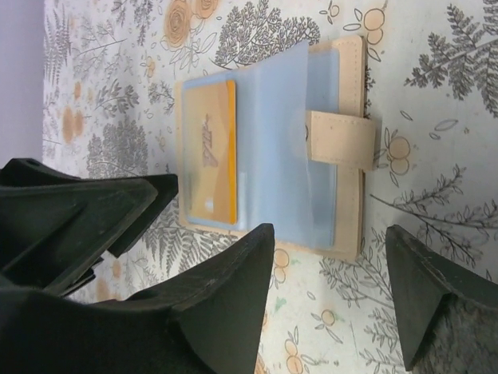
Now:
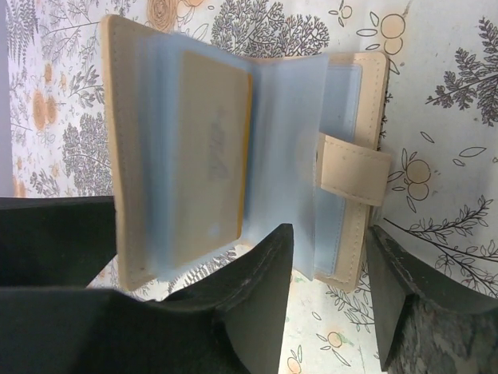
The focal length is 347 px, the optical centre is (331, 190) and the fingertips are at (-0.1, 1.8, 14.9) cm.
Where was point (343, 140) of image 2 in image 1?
[328, 112]
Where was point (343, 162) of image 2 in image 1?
[331, 132]
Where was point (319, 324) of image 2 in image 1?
[314, 304]
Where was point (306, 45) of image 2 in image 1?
[300, 43]
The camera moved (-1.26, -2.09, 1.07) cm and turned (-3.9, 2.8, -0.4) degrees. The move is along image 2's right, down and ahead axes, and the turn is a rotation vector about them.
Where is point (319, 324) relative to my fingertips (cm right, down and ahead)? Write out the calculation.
In image 1: (314, 304)
Lens distortion: small
Without the rotation = (314, 304) rotated by (3.9, -2.8, 0.4) degrees = (297, 279)
Parallax in y = 279 - 324 = -45 px
Pixels from centre = 279 - 190 = 89 px
Depth = (focal length × move down - pixels from centre × move ahead) / parallax = (347 × (-2.09) - 89 × 1.07) / (-45) = (-725.23 - 95.23) / (-45) = -820.46 / (-45) = 18.2 cm
Right of the camera = (x - centre x) × depth / focal length = (319 - 331) × 18.2 / 347 = -0.6 cm
Down from the camera = (y - centre y) × depth / focal length = (324 - 190) × 18.2 / 347 = 7.0 cm
From the fingertips = (right, down, depth) - fingertips = (-0.6, 7.0, 18.2) - (-0.1, 1.8, 14.9) = (-0.5, 5.2, 3.3) cm
If I closed now, would that point be between the fingertips? no
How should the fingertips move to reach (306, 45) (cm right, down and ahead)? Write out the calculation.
In image 1: (300, 43)
Lens distortion: small
Without the rotation = (300, 43) rotated by (3.9, -2.8, 0.4) degrees = (283, 13)
Parallax in y = 13 - 45 = -32 px
Pixels from centre = 13 - 190 = -177 px
Depth = (focal length × move down - pixels from centre × move ahead) / parallax = (347 × (-2.09) - (-177) × 1.07) / (-32) = (-725.23 - (-189.39)) / (-32) = -535.84 / (-32) = 16.7 cm
Right of the camera = (x - centre x) × depth / focal length = (306 - 331) × 16.7 / 347 = -1.2 cm
Down from the camera = (y - centre y) × depth / focal length = (45 - 190) × 16.7 / 347 = -7.0 cm
From the fingertips = (right, down, depth) - fingertips = (-1.2, -7.0, 16.7) - (-0.1, 1.8, 14.9) = (-1.1, -8.8, 1.8) cm
If I closed now, would that point be between the fingertips? no
